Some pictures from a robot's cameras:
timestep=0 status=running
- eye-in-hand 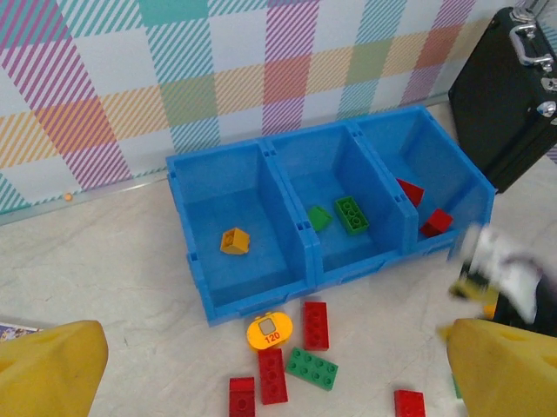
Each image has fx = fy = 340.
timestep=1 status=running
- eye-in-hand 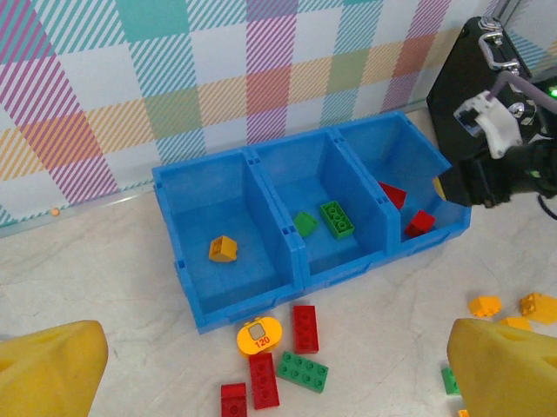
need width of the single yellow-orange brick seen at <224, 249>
4 cm

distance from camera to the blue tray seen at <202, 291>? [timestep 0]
42 cm

